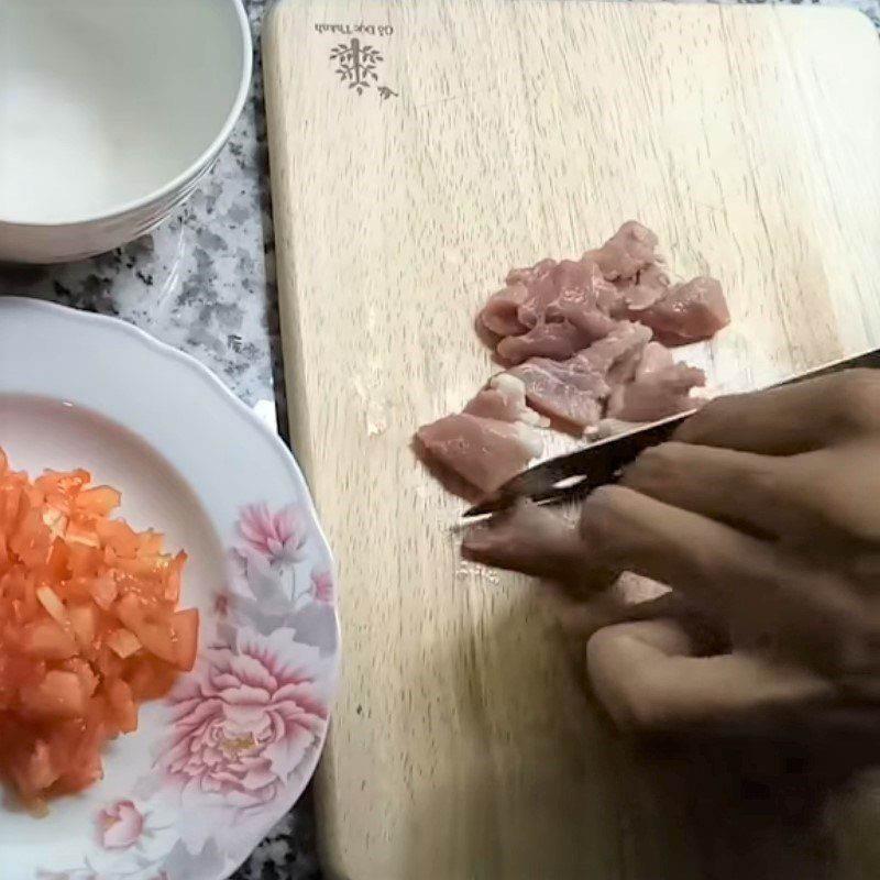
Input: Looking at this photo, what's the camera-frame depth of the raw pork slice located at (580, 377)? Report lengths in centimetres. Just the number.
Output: 72.6
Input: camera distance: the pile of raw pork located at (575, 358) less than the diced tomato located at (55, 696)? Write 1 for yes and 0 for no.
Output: 0
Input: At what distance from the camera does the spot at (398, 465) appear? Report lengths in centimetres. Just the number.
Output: 70.2
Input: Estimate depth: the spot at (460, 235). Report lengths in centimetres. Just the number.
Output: 74.5
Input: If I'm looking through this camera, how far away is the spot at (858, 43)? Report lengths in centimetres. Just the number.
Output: 83.6
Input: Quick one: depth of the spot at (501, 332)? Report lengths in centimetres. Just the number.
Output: 72.9
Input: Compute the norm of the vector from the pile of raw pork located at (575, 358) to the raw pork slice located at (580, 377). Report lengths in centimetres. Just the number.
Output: 0.9
